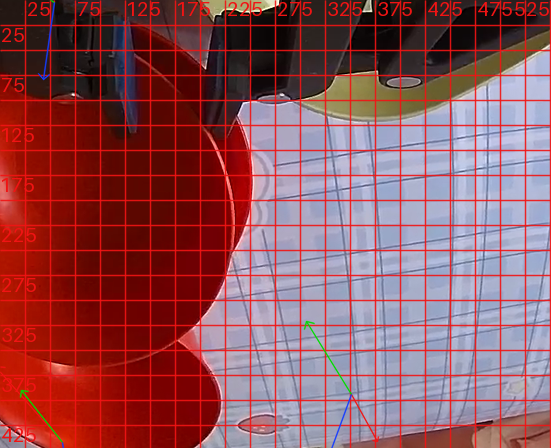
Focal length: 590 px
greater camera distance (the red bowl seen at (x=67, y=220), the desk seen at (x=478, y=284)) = desk
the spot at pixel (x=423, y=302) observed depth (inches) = 10.6
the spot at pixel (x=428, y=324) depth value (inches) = 10.9
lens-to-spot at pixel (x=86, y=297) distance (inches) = 7.7
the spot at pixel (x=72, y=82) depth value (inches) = 4.0
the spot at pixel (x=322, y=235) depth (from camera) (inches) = 9.7
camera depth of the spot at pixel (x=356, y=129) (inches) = 8.6
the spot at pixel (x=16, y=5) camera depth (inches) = 2.7
